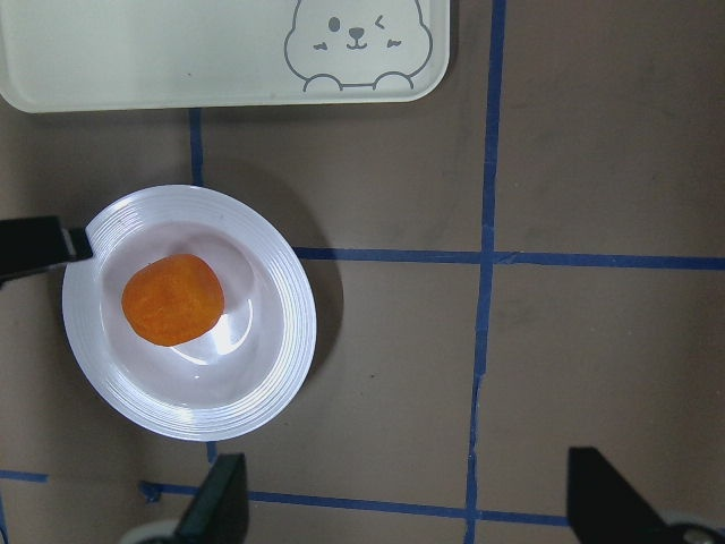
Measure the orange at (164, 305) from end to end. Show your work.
Real size ≈ 7.5 cm
Endpoints: (129, 323), (217, 279)
Size in pixels = √((217 − 129)² + (323 − 279)²) = 98 px
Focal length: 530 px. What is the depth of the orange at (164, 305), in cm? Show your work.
Depth = focal length × real size ÷ size in pixels = 530 × 7.5 ÷ 98 = 40.6 cm
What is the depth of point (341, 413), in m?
0.48
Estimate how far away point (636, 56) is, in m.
0.39
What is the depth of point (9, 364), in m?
0.51
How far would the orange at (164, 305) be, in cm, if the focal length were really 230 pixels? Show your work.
Depth = focal length × real size ÷ size in pixels = 230 × 7.5 ÷ 98 = 17.6 cm
